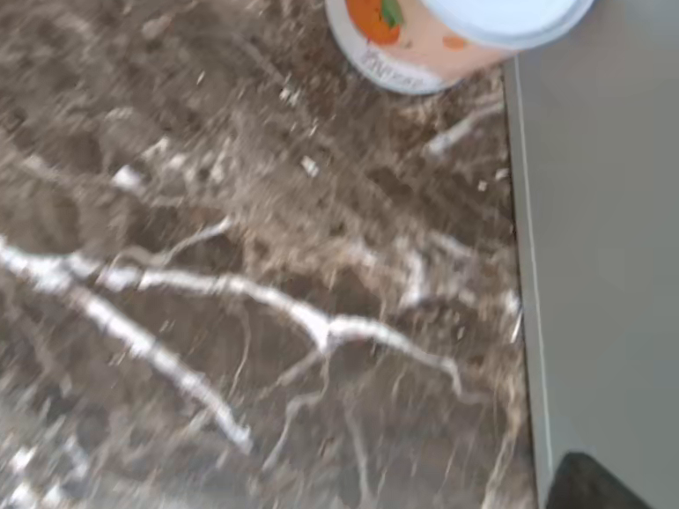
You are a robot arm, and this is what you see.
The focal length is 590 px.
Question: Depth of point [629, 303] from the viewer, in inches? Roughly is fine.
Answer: roughly 8 inches

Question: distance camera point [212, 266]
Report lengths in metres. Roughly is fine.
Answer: roughly 0.22 metres

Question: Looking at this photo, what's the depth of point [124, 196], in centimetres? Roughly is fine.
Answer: roughly 20 centimetres

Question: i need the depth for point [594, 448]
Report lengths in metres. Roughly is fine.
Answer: roughly 0.23 metres

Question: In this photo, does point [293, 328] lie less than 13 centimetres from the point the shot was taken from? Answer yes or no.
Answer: no

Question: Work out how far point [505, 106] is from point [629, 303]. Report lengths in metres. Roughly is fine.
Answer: roughly 0.09 metres

